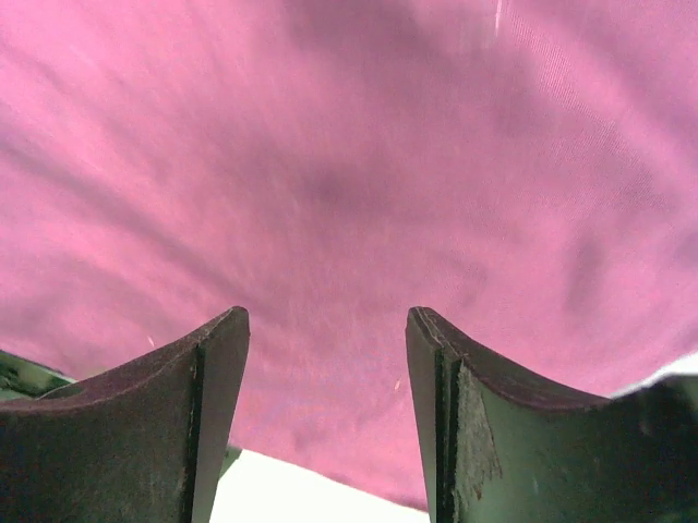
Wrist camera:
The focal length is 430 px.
> From the camera, how far is the large purple cloth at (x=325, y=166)?
17.2 centimetres.
> Is the robot's tool lined up with the large purple cloth, allowing 3.8 centimetres of error?
Yep.
